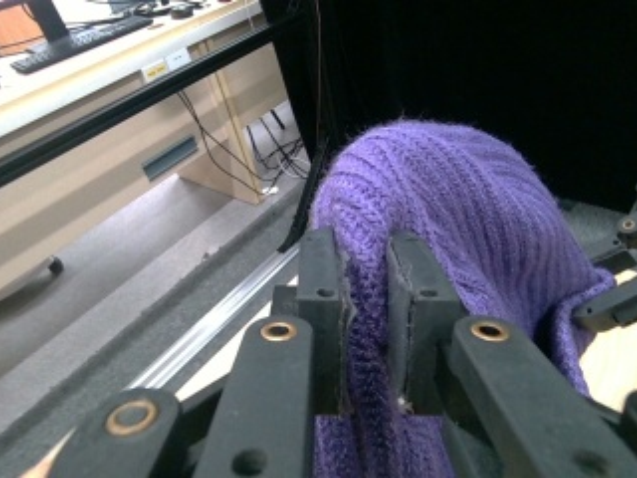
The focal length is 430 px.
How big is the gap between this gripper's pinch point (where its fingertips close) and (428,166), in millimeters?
43

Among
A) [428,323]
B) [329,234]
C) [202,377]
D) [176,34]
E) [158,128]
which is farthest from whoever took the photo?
[158,128]

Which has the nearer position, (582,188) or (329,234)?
(329,234)

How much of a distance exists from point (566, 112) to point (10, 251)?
5.105ft

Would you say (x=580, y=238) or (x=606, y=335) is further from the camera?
(x=580, y=238)

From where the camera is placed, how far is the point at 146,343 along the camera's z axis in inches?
52.08

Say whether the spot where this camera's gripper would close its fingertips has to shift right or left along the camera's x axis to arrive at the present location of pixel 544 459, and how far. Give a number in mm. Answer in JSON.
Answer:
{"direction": "right", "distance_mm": 16}

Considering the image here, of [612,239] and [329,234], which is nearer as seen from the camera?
[329,234]

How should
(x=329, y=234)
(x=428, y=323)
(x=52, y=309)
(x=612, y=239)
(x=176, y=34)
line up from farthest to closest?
(x=52, y=309), (x=176, y=34), (x=612, y=239), (x=329, y=234), (x=428, y=323)

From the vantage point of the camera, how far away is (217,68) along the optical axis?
1083mm

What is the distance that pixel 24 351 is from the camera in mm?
1387

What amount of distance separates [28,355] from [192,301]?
542 millimetres

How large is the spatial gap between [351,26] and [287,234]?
734mm

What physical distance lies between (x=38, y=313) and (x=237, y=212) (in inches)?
31.33

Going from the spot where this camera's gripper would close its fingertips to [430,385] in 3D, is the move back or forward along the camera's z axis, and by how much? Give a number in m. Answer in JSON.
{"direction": "back", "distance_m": 0.031}

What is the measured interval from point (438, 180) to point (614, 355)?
1.316ft

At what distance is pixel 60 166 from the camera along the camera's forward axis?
1.178 meters

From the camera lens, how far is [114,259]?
1.660 m

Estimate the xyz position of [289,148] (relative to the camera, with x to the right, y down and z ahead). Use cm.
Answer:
(-13.8, -43.0, 205.2)

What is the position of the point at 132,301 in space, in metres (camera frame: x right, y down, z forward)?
(-0.635, 0.214, 1.464)

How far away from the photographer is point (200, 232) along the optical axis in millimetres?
1687

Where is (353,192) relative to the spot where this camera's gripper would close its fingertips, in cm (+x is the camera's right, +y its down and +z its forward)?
(0.1, -2.0, 0.1)

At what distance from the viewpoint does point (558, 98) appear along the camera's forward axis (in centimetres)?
117.9

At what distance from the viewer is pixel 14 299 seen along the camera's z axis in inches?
62.56

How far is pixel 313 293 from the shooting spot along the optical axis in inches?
3.11

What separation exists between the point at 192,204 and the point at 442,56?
44.98 inches

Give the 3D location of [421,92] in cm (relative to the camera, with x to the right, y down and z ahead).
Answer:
(34.9, -49.9, 147.4)
